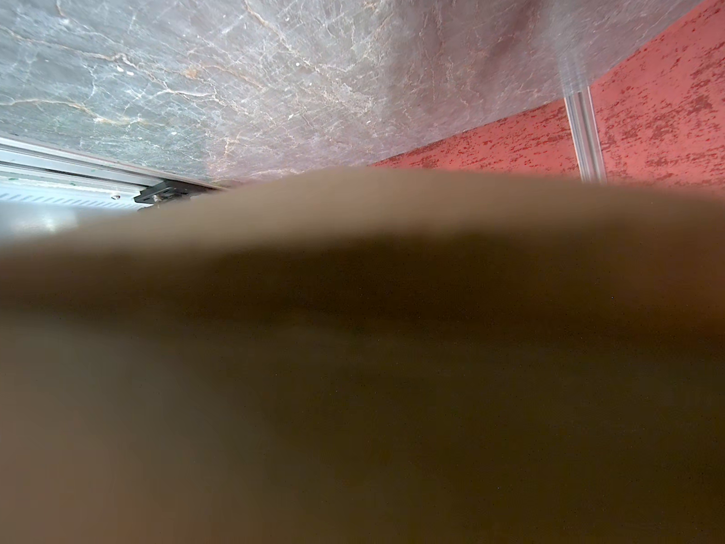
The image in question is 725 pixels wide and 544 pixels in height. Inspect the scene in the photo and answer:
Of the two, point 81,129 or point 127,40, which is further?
point 81,129

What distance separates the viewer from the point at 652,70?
1.748 ft

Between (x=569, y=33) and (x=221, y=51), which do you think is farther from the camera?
(x=569, y=33)

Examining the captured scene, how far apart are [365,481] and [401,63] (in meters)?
0.35

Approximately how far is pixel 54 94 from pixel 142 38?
0.273ft

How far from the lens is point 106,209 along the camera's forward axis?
0.44 meters

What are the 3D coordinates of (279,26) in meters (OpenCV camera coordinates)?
(-0.059, -0.162, 0.212)

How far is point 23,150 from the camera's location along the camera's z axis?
0.25m

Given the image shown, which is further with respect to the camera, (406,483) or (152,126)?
(152,126)

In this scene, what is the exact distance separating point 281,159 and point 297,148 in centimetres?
4.3

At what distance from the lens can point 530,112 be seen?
739 millimetres

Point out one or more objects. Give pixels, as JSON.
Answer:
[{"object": "blurred box", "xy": [338, 376]}]

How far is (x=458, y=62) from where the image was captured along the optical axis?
1.176 ft

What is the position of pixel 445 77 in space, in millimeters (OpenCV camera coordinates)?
(102, -225, 384)

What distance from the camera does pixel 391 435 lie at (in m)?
0.06

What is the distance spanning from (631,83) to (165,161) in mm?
781

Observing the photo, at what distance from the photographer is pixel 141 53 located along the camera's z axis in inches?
7.61

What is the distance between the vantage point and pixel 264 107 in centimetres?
31.3
